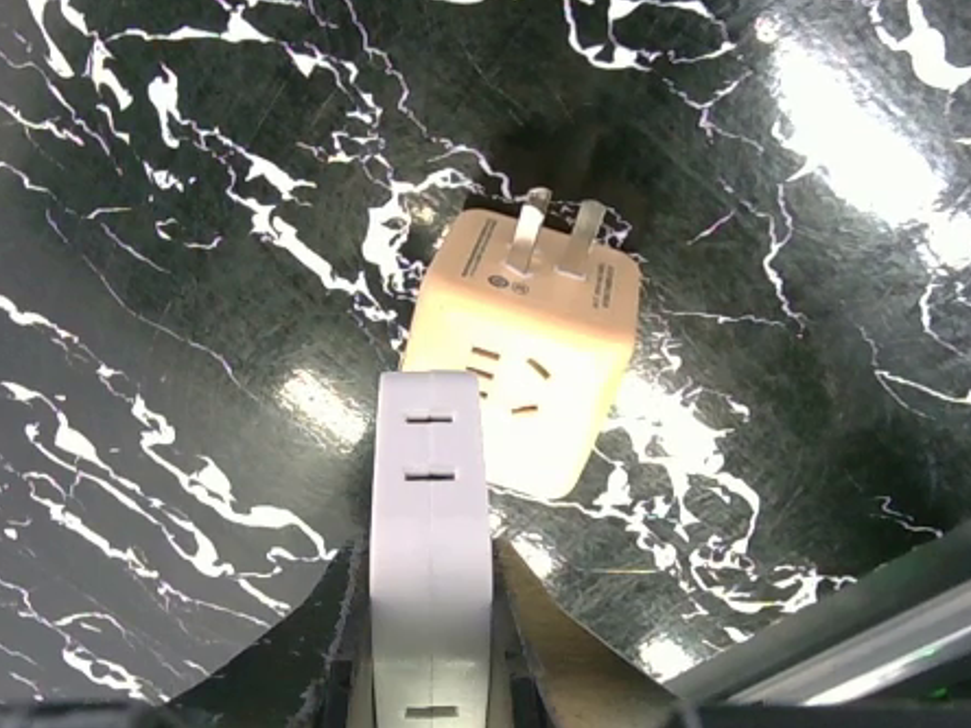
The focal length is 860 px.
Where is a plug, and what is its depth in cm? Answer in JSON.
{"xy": [528, 304], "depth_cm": 21.5}
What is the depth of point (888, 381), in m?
0.263
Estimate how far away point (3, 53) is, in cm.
26.3
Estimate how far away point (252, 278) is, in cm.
29.1
